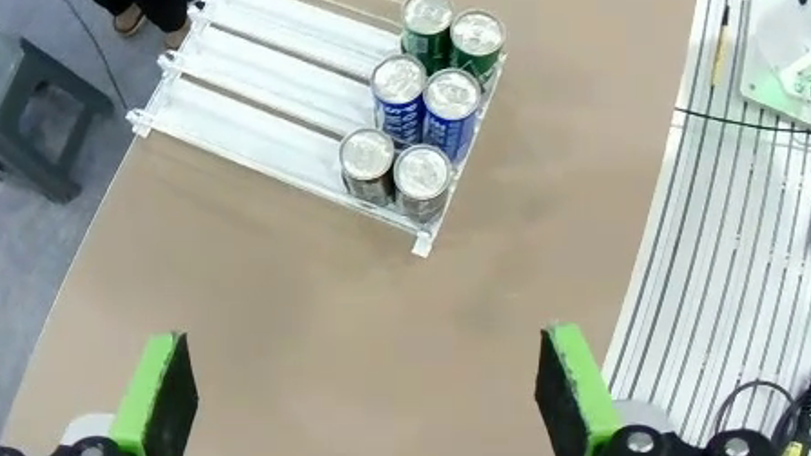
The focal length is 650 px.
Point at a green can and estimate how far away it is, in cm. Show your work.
Pixel: (427, 13)
Edges: (404, 31), (449, 33)
Apparent size = √((449 − 404)² + (33 − 31)²) = 45 px
Real size ≈ 4.4 cm
Distance from the camera = focal length × real size / apparent size = 650 × 4.4 / 45 = 63.6 cm
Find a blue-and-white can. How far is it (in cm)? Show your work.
Pixel: (398, 79)
Edges: (374, 100), (423, 100)
Apparent size = 423 − 374 = 49 px
Real size ≈ 4.6 cm
Distance from the camera = focal length × real size / apparent size = 650 × 4.6 / 49 = 61.0 cm
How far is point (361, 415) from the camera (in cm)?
63.8
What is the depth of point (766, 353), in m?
0.742
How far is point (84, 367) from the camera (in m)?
0.667
